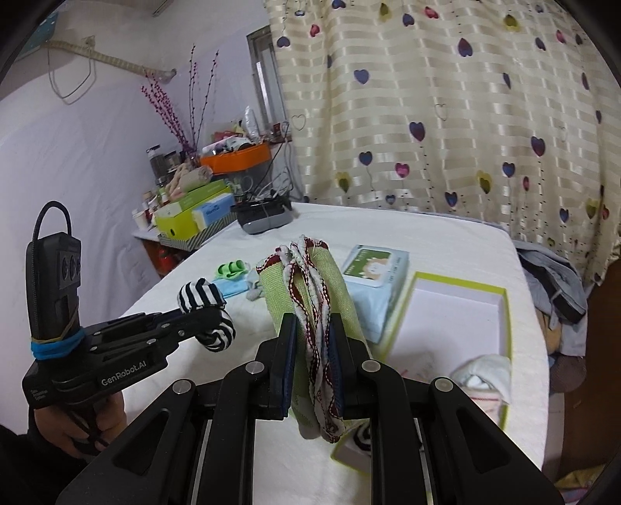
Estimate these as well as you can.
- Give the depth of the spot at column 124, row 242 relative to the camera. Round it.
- That's 0.98 metres.
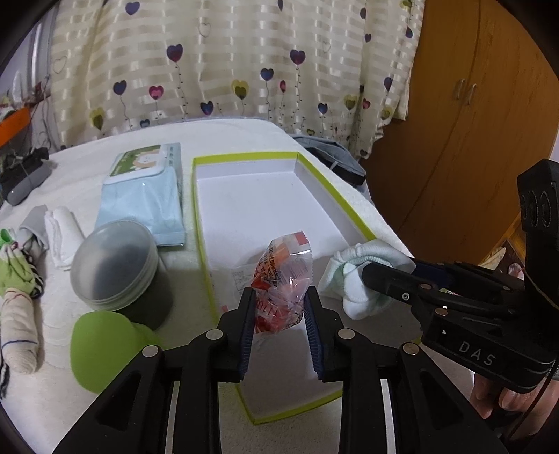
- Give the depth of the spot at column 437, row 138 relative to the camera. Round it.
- That's 0.62 metres.
